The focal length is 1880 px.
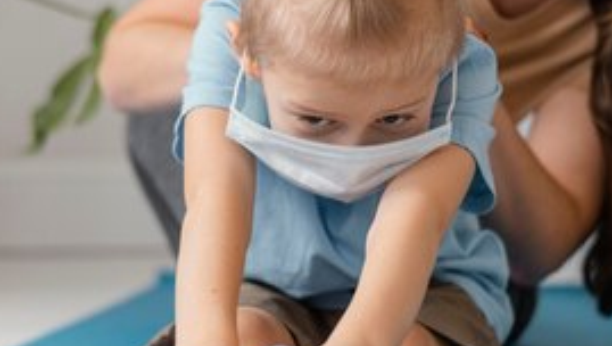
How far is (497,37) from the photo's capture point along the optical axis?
1.83m

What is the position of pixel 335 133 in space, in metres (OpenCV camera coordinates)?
(0.02, -0.03, 1.31)

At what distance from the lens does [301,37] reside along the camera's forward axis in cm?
125

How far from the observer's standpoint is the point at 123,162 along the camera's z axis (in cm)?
310

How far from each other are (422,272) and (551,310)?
3.52 feet

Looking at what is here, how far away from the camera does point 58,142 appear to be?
312cm

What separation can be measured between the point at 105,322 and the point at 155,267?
28.6 inches

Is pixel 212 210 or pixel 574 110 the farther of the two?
pixel 574 110

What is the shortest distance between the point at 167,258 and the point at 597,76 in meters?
1.36

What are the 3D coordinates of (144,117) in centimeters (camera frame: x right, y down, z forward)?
(-17, -6, 201)

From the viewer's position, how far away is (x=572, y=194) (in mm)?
1810

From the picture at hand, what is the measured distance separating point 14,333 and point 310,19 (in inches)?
38.3

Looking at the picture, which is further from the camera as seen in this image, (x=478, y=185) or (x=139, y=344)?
(x=139, y=344)

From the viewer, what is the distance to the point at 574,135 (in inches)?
71.9

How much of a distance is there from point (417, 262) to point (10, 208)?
1.94 meters

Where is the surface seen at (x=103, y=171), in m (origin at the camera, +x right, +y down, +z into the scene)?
(-0.34, 0.00, 3.11)

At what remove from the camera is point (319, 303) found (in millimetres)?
1542

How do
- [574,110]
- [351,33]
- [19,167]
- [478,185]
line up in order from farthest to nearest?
[19,167]
[574,110]
[478,185]
[351,33]

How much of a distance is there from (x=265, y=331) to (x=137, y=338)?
2.11 feet

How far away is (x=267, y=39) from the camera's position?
1.28m

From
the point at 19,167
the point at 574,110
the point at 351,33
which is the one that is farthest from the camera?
the point at 19,167

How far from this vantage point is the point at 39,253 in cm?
308

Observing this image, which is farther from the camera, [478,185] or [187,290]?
[478,185]
